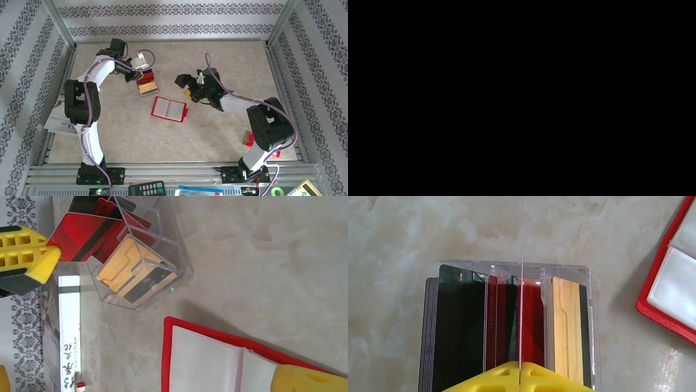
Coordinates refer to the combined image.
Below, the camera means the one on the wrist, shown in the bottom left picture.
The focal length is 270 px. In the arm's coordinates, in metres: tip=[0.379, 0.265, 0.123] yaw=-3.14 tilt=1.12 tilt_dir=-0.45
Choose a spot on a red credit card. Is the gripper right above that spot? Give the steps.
Red credit card: pixel (81, 237)
Where the gripper would land: (316, 336)
Gap right in the image ≈ -0.167 m
Gap up in the image ≈ 0.065 m
Image right, in the arm's axes = (cos(yaw), sin(yaw)) = (cos(-3.14), sin(-3.14)) = (-1.000, -0.002)
Image up, in the arm's axes = (-sin(yaw), cos(yaw)) = (0.002, -1.000)
Move = gap right * image right + gap up * image up = -0.167 * (-1.000, -0.002) + 0.065 * (0.002, -1.000) = (0.167, -0.065) m
Goal = tip + move = (0.379, 0.265) + (0.167, -0.065) = (0.546, 0.200) m
Distance to move = sqrt(0.167^2 + (-0.065)^2) = 0.179 m
Lined up (within 0.02 m)? 0.179 >= 0.02, so no
